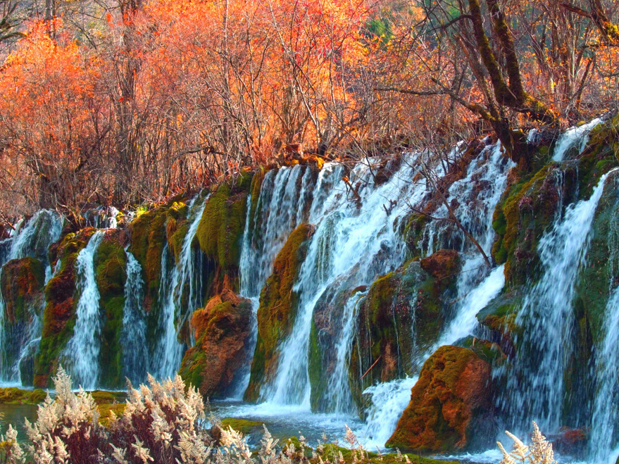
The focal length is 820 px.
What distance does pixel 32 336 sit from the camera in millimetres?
19685

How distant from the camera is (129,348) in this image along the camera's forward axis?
1790 cm

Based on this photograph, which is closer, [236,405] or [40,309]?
[236,405]

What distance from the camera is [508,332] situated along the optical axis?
971 centimetres

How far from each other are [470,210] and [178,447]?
7624 millimetres

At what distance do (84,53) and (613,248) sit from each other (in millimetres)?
22199

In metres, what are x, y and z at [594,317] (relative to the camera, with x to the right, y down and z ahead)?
(3.15, 0.95, 8.95)

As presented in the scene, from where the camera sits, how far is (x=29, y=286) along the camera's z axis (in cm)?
2008

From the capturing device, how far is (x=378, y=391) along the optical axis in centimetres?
1071

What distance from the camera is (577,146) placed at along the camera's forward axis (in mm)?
11398

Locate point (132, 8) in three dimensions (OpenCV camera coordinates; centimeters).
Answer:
(-584, -741, 2742)

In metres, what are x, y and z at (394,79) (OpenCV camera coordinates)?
(1.63, -2.94, 15.74)

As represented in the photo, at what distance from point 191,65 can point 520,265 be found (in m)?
13.9

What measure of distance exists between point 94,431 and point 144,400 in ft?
2.32

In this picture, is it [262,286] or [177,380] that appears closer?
[177,380]

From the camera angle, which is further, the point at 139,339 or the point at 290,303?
the point at 139,339

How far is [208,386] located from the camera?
46.3ft

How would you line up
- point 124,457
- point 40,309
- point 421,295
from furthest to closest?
point 40,309 > point 421,295 > point 124,457

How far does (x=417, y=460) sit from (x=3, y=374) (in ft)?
45.9

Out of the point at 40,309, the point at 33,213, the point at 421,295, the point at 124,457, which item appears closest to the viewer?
the point at 124,457

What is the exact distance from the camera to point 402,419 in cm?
951

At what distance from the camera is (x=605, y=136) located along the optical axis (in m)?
11.0

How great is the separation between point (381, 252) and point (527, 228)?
10.3ft
